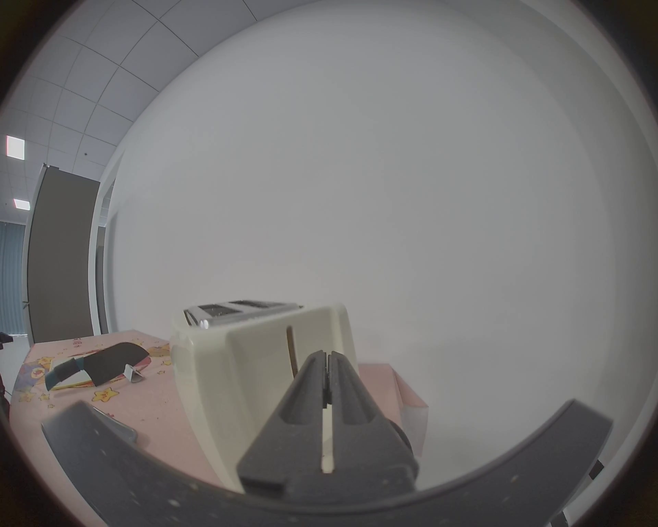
Query: Find the real distance, not the image one, between the spot at pixel 332,268 and the spot at pixel 319,169.
Result: 225 mm
Query: Depth to the spot at pixel 186,148, please.
Result: 547 mm
Query: Please tell me whether the spot at pixel 401,239 or the spot at pixel 319,169 is farther from the camera.
Result: the spot at pixel 319,169
